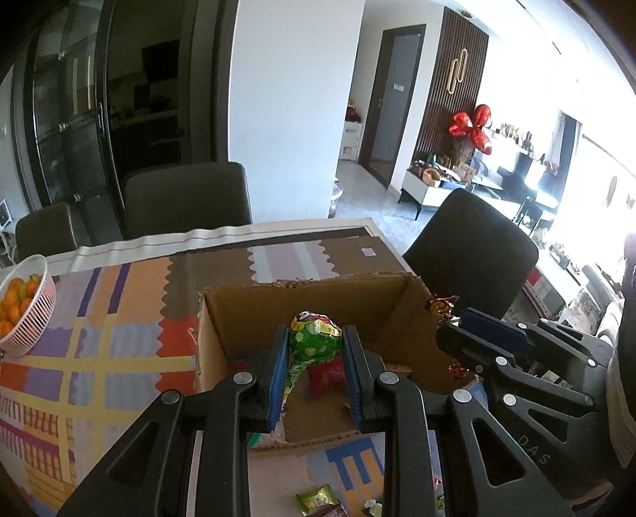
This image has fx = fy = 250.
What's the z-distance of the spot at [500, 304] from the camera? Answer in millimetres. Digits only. 549
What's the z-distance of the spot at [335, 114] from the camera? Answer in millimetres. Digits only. 1067
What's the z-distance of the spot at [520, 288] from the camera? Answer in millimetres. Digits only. 499
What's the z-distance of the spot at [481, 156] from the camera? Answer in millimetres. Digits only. 2711
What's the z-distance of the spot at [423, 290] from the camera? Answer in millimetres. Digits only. 250
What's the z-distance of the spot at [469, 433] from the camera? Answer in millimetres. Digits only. 47
